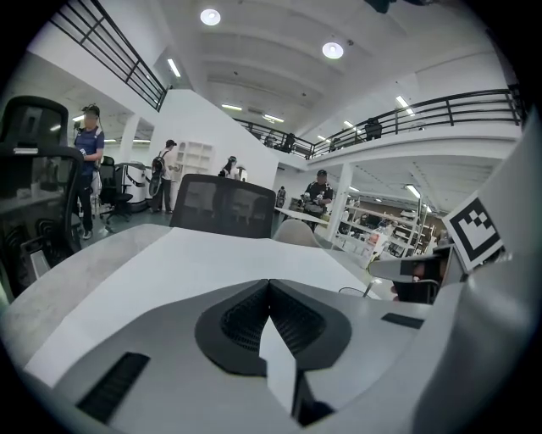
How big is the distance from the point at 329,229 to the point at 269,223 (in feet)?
10.393

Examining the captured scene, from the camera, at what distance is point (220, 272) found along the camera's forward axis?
0.288 metres

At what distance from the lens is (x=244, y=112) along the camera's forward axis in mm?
4537

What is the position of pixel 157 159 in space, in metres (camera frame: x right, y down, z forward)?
(-2.250, -1.200, 1.998)

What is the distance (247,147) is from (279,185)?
7.597 ft

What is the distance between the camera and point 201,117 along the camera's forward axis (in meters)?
2.496

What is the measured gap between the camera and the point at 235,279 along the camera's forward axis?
278 mm

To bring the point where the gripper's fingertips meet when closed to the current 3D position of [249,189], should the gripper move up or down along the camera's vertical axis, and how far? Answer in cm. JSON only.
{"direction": "up", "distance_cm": 19.1}

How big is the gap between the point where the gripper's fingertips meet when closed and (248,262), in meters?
0.276

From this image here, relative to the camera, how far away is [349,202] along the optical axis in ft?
9.596

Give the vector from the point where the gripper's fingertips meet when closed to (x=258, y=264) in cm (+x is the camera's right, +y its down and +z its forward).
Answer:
(-3.7, 8.3, 26.0)

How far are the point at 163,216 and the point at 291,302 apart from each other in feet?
9.946

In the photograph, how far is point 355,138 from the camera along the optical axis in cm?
267.7

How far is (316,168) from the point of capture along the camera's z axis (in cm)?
418.2

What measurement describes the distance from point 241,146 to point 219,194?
3.010m

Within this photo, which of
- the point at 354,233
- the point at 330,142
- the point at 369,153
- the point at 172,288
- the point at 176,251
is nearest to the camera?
the point at 172,288

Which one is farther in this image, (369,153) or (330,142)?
(330,142)

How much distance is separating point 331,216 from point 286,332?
3.586 metres

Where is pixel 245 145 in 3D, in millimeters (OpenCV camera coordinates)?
(-589, -1869, 2985)

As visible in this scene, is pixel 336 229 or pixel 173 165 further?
pixel 336 229

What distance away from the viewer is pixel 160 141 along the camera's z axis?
2337mm

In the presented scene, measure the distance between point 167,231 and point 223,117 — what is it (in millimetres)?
3520

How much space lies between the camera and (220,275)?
277 mm

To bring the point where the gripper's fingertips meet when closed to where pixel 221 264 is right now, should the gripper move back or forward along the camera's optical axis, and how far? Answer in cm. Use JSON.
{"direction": "forward", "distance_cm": 20.9}

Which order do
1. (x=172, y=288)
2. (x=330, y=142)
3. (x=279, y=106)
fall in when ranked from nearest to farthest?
(x=172, y=288), (x=330, y=142), (x=279, y=106)

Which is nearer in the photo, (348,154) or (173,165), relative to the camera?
(173,165)

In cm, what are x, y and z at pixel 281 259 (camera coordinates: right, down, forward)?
(4.6, 14.3, 42.8)
